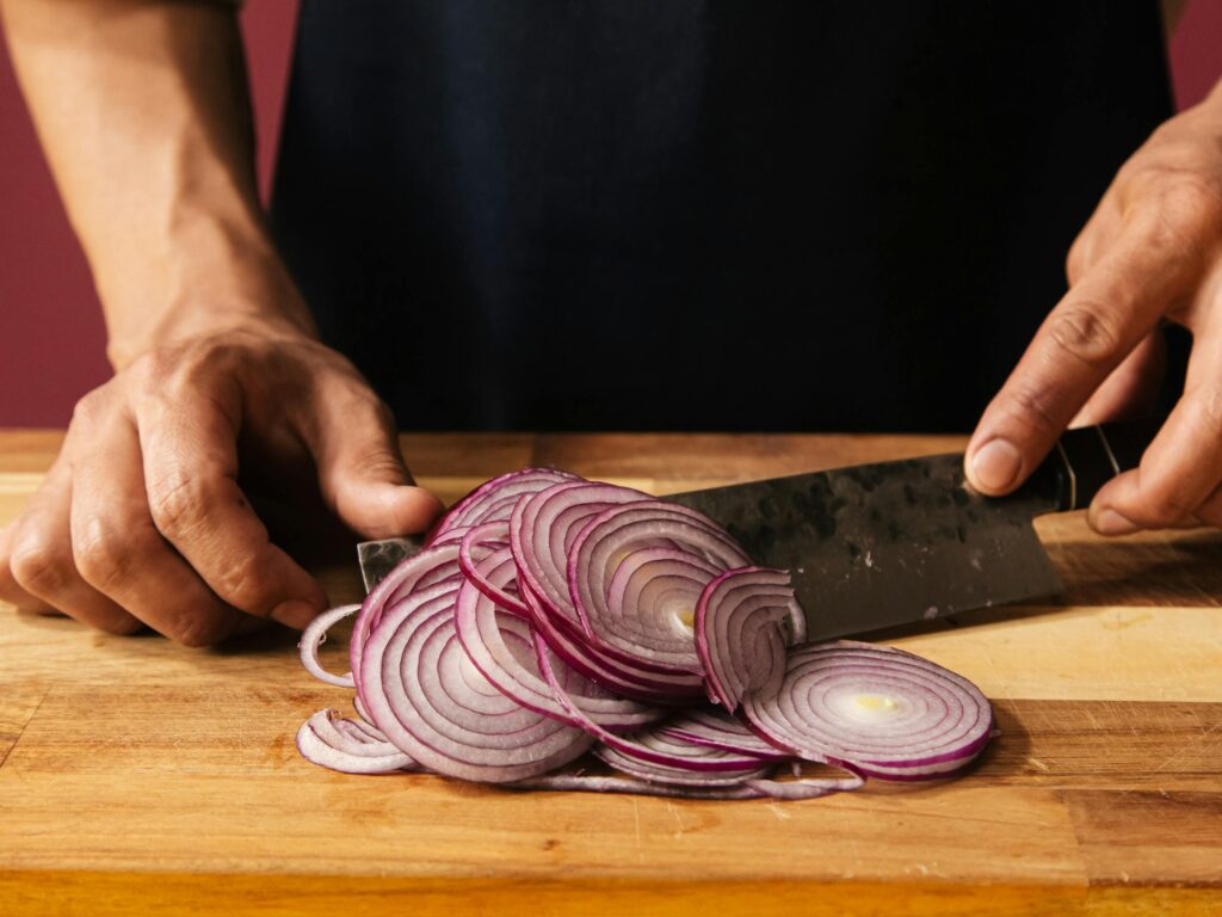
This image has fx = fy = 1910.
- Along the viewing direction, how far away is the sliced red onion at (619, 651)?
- around 465 mm
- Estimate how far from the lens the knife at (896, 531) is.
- around 538 mm
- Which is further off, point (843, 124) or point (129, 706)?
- point (843, 124)
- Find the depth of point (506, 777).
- around 453 mm
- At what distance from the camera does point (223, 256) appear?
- around 600 mm
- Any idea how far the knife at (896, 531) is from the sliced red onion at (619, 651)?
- around 110 mm
